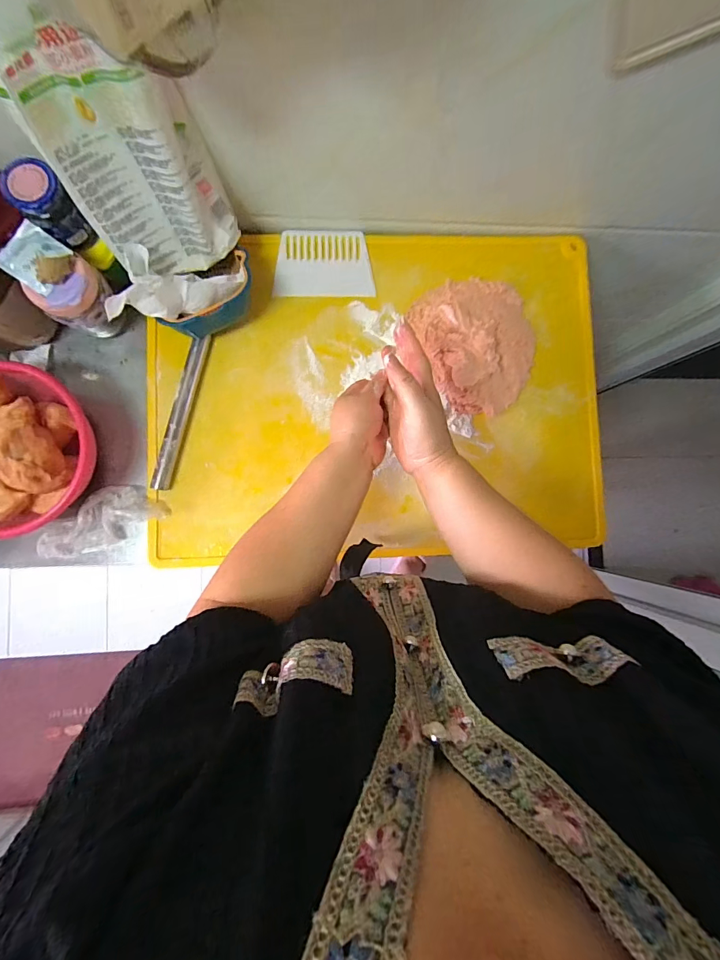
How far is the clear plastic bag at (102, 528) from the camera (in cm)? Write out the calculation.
Edge pixels: (40, 558), (145, 488)
True size ≈ 17.7 cm
Apparent size = √((145 - 40)² + (558 - 488)²) = 126 px
Focal length ≈ 410 px
Distance = focal length · true size / apparent size = 410 · 17.7 / 126 = 57.6 cm
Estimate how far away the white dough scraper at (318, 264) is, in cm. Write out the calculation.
Edge pixels: (276, 263), (371, 264)
True size ≈ 14.7 cm
Apparent size = √((371 - 276)² + (264 - 263)²) = 95 px
Distance = focal length · true size / apparent size = 410 · 14.7 / 95 = 63.4 cm
